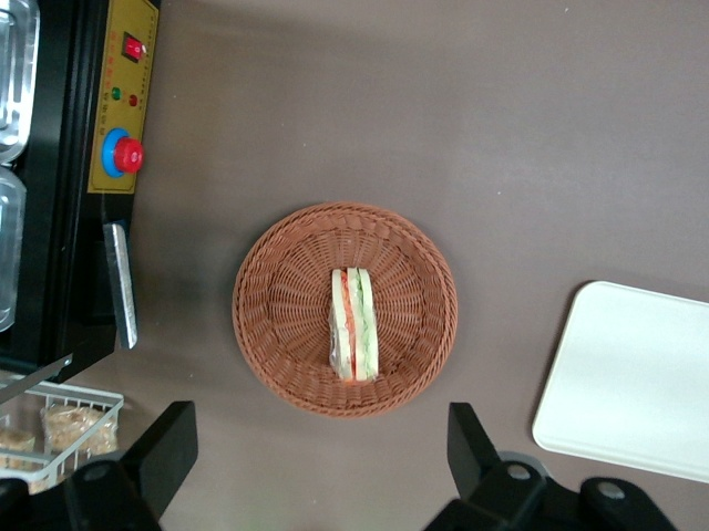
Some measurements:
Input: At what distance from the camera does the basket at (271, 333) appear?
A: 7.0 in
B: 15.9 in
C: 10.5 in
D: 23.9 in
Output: D
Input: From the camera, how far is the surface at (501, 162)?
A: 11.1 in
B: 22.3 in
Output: B
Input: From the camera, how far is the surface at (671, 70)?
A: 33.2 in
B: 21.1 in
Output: B
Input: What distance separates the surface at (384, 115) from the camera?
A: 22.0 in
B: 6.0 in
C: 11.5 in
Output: A
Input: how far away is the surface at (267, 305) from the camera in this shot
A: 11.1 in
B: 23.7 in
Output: B
